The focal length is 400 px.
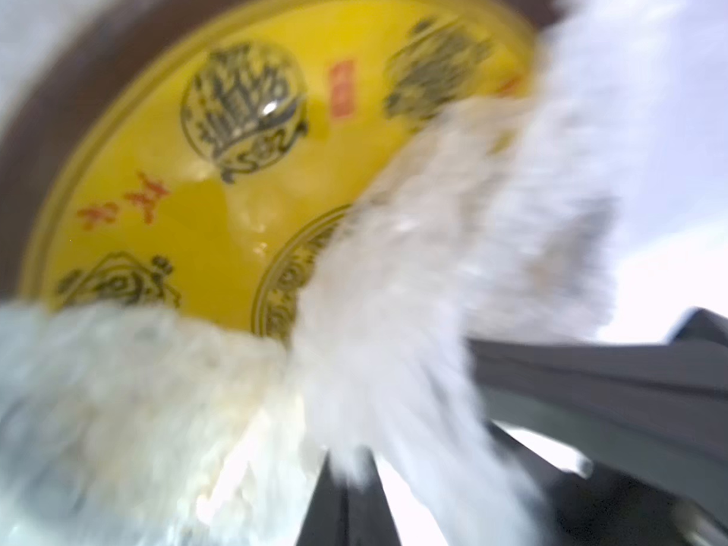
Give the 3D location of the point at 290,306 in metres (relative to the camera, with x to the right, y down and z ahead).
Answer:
(-0.019, 0.007, 0.102)

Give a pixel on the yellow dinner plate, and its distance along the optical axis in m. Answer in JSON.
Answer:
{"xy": [224, 168], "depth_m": 0.077}

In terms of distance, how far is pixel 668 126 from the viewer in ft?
0.43

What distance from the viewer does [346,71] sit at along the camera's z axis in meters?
0.08

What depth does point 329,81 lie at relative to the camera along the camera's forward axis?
0.08 meters

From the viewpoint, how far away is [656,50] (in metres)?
0.11

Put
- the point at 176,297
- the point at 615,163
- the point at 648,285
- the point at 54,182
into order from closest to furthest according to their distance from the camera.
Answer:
1. the point at 54,182
2. the point at 176,297
3. the point at 615,163
4. the point at 648,285

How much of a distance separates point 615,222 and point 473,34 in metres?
0.10

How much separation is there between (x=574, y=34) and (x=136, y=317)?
121 mm

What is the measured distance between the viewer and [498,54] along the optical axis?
3.59 inches

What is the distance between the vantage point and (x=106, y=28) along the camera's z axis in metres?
0.06

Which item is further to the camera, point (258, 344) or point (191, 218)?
point (258, 344)

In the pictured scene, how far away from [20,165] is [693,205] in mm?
219

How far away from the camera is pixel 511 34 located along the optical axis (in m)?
0.09

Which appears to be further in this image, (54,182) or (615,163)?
(615,163)

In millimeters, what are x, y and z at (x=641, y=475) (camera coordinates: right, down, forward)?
(55, 37, 84)

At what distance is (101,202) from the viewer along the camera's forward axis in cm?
7.1

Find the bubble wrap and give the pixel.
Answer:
[409,292]

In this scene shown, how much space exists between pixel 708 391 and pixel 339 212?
8.6 centimetres
